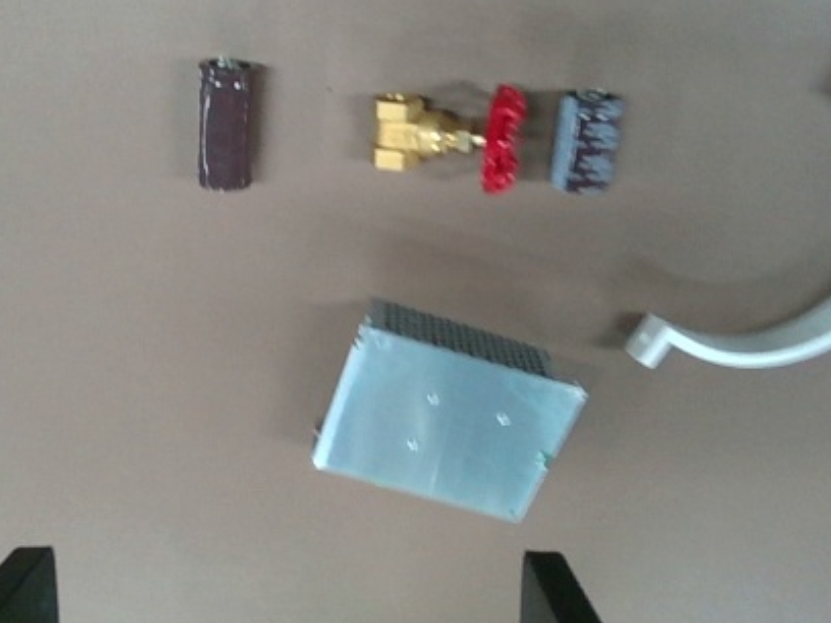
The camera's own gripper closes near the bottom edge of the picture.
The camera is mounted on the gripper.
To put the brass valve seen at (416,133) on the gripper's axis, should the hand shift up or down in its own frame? Up
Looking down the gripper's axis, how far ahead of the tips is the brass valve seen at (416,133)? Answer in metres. 0.235 m
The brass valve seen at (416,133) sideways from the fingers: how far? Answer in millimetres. Right 48 mm
